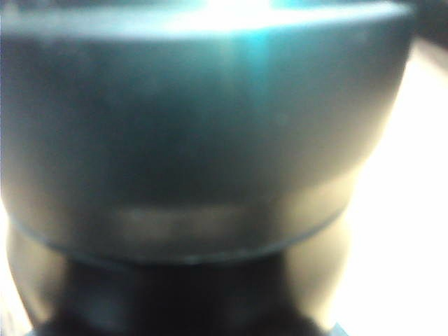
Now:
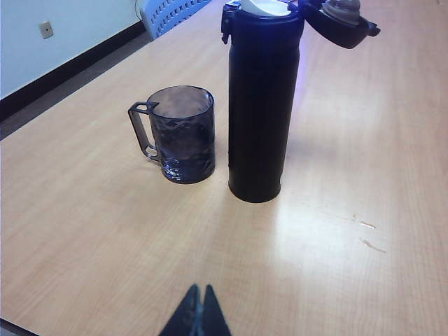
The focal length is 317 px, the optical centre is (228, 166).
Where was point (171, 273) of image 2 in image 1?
out of view
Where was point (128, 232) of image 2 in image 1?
out of view
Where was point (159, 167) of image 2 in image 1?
out of view
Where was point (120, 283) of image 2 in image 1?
out of view
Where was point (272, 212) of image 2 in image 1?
out of view
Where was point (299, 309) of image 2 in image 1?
out of view
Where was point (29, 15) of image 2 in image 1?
out of view
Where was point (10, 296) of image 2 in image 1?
out of view
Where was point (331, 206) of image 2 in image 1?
out of view
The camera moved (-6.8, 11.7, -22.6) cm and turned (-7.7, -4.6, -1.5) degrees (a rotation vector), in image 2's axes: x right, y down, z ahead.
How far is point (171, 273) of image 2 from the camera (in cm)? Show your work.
Match in image 1: out of view, so can't triangulate
Depth ≈ 30.4 cm
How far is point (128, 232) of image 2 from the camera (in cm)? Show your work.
Match in image 1: out of view, so can't triangulate
Depth ≈ 34.1 cm
